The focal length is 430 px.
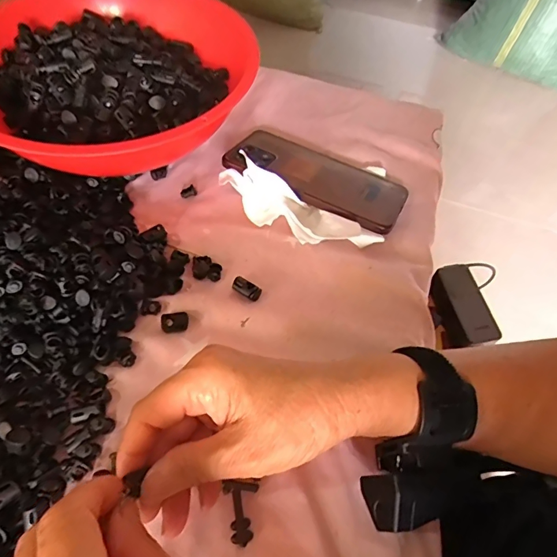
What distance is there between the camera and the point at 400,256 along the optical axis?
1.207ft

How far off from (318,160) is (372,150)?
0.064 m

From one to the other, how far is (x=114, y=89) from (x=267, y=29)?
149.7 centimetres

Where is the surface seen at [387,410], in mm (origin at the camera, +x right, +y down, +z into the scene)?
(60, 72, 234)

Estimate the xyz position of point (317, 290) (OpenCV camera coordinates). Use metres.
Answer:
(0.031, 0.010, 0.342)

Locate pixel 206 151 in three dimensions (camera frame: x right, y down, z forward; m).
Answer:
(-0.071, -0.125, 0.423)

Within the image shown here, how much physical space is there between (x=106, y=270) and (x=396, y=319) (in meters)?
0.219

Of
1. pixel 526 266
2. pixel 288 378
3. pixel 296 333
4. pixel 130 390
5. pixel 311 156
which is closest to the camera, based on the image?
pixel 288 378

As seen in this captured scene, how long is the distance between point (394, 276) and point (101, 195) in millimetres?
258

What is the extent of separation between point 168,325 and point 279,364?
0.118 metres

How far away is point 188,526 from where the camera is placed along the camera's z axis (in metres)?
0.256

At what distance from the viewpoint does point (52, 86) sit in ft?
1.139

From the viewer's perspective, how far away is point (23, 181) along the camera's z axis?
1.120 ft

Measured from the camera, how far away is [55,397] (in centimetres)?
27.9

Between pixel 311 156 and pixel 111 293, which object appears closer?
pixel 111 293

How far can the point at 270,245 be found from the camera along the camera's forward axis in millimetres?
359

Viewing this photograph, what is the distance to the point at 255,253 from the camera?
35.8 cm

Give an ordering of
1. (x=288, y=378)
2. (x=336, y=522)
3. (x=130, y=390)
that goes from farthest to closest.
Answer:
(x=130, y=390) > (x=336, y=522) > (x=288, y=378)

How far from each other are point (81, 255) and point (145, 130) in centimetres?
11.8

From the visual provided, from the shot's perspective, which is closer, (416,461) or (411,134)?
(416,461)

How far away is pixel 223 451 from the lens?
0.701 feet

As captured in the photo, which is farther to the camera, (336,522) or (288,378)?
(336,522)

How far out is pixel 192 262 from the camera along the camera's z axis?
1.145 feet
